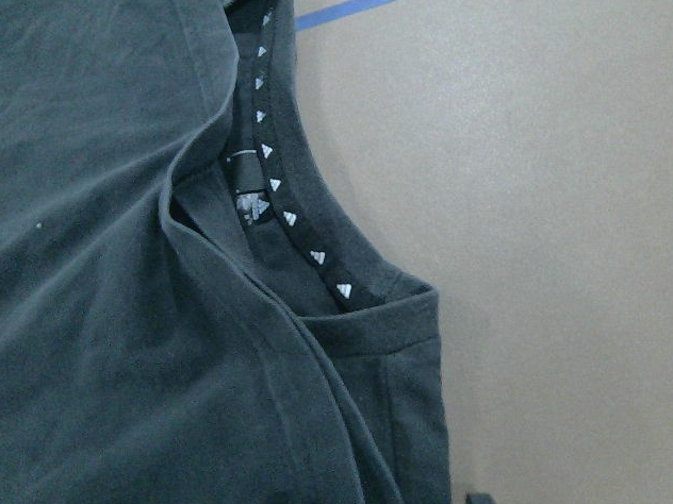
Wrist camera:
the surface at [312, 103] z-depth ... 22.7 centimeters
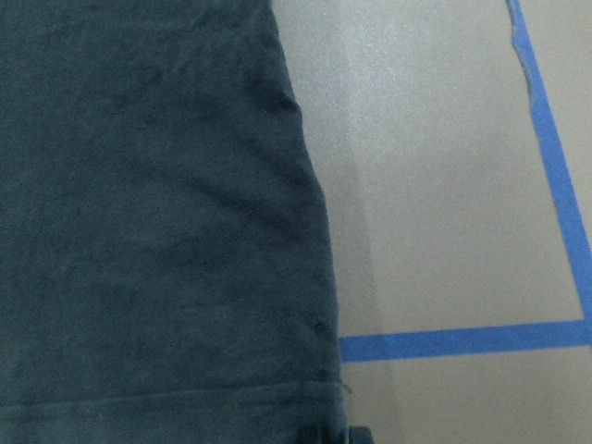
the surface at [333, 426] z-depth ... 15.4 centimeters
